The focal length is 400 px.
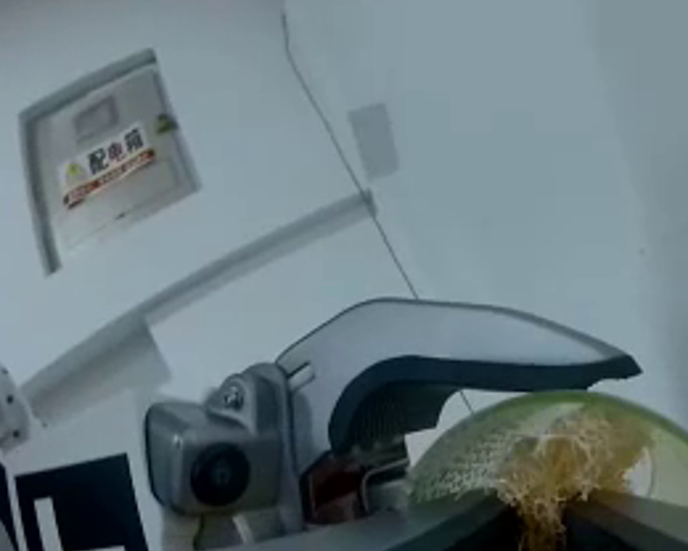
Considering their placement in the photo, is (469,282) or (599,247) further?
(469,282)

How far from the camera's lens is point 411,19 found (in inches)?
29.32

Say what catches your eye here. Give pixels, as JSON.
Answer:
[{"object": "brush", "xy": [551, 480]}]

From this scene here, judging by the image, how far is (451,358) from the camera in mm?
110

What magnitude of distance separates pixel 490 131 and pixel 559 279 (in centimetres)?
30.1

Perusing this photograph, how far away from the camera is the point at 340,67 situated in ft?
3.625

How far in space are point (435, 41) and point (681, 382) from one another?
760 millimetres

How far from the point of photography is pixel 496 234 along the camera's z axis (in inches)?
30.94

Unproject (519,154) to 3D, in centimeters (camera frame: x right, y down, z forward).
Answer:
(27.8, -20.8, 61.1)

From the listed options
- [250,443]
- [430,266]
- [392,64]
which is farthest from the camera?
[430,266]

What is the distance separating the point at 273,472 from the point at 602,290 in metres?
0.607

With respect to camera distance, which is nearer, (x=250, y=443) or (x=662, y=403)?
(x=250, y=443)

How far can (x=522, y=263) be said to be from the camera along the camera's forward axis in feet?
2.437

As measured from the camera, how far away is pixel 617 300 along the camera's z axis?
524 mm

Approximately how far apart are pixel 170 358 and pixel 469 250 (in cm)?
81.7

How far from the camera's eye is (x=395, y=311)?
0.397 feet

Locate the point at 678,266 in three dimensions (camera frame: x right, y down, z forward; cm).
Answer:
(41.8, -1.6, 38.7)

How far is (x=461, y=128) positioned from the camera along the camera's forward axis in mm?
748
